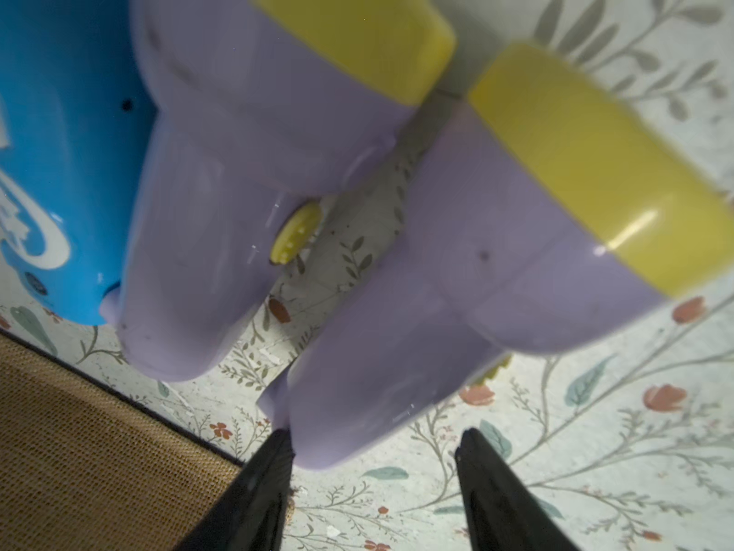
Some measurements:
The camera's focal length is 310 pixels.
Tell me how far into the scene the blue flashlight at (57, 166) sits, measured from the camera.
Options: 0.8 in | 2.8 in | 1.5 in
2.8 in

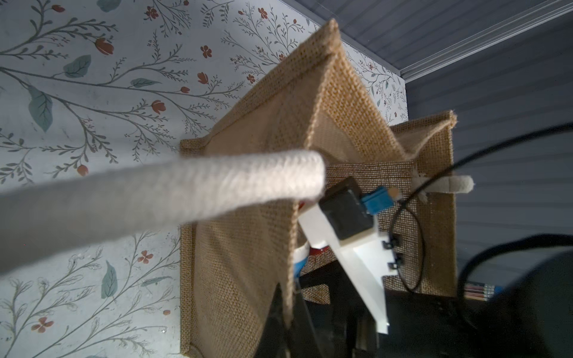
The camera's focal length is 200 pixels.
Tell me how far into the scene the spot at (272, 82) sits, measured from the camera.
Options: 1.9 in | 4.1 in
4.1 in

